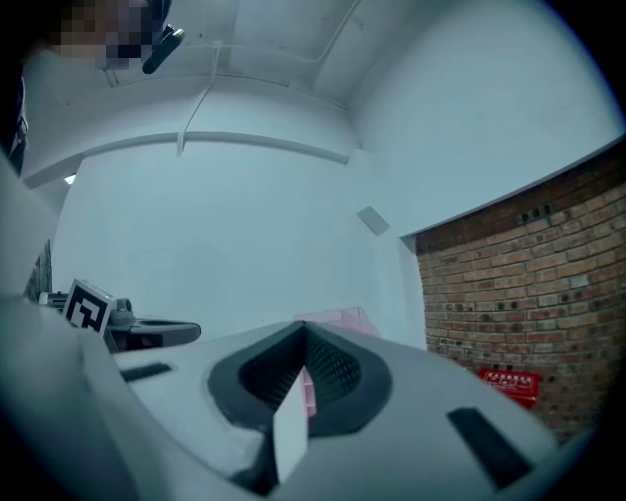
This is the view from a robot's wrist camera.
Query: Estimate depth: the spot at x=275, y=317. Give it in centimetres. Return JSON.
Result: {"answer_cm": 69.3}
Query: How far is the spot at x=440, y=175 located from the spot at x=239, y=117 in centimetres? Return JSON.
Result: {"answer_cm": 133.9}
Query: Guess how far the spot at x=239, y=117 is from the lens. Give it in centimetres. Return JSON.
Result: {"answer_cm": 78.9}
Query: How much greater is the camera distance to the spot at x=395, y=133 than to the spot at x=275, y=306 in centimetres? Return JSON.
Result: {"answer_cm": 11.9}
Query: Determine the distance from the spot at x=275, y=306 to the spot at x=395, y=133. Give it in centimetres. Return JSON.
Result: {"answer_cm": 135.3}
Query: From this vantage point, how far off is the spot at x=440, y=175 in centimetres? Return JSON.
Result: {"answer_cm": 61.8}
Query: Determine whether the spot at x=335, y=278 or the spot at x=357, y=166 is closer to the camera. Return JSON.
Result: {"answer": "spot at x=335, y=278"}
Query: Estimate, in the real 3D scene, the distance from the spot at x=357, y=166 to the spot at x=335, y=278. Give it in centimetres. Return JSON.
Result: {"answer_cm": 83.1}
